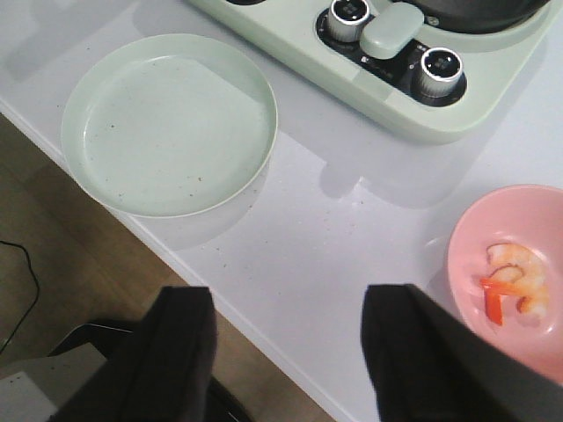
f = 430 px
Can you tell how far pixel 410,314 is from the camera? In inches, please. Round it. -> 4 inches
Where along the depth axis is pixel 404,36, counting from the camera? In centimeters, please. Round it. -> 31 centimeters
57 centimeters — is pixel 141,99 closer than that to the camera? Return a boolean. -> true
